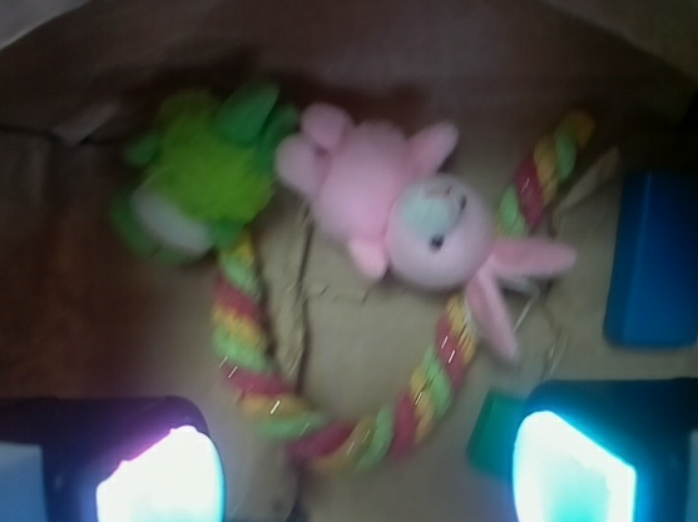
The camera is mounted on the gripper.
[request] Does the spot at <174, 203> or the spot at <460, 172> sit farther from the camera? Answer in a sentence.
[reply] The spot at <460, 172> is more distant.
[request] In this image, is the spot at <322, 163> over 30 centimetres away from the camera? Yes or no?
[reply] No
[request] Between the spot at <252, 98> and the spot at <456, 505>, what's closest to the camera? Answer in a sentence.
[reply] The closer one is the spot at <252, 98>.
[request] Quick check: how far is the spot at <252, 98> from the spot at <174, 203>? [centimeters] Answer in a sentence.
[reply] I get 4.8 centimetres.
[request] Guess how far the spot at <585, 159> is from the lens. [centimeters] Answer in a sentence.
[reply] The camera is 16.6 centimetres from the spot at <585, 159>.
[request] distance camera the spot at <617, 115>
[centimeters] Tell me briefly.
[reply] Around 16.4 centimetres.
